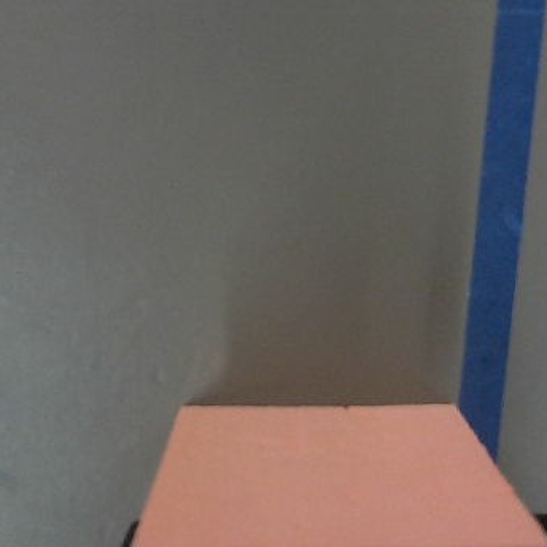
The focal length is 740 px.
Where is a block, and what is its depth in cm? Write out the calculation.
Position in the image: (309, 533)
Opposite edges: (137, 533), (543, 533)
Size in the image = 543 − 137 = 406 px
Actual size ≈ 6.3 cm
Depth = focal length × actual size ÷ size in the image = 740 × 6.3 ÷ 406 = 11.5 cm
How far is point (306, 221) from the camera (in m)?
0.16
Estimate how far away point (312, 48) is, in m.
0.15
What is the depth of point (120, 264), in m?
0.16
